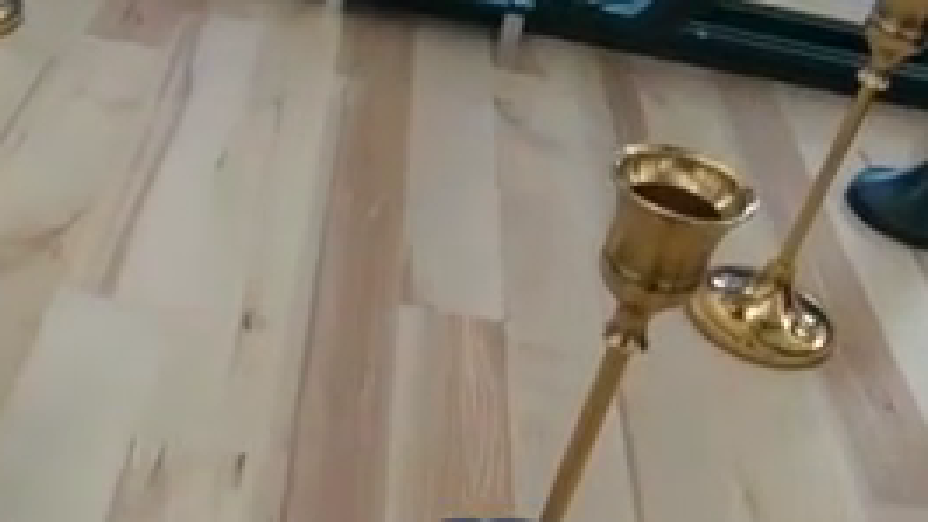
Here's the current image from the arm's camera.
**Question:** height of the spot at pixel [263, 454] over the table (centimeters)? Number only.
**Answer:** 0.0

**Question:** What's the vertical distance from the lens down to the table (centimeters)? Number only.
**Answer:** 28.7

